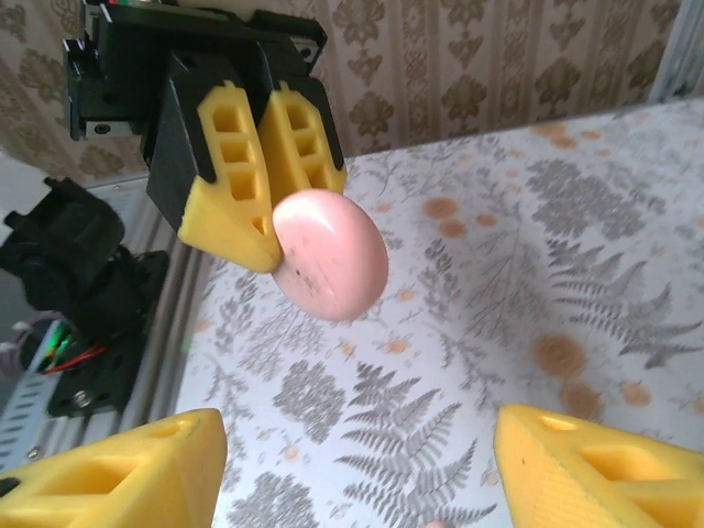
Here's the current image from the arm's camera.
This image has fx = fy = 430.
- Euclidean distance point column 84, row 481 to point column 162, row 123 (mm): 117
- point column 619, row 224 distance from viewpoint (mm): 436
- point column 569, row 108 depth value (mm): 675
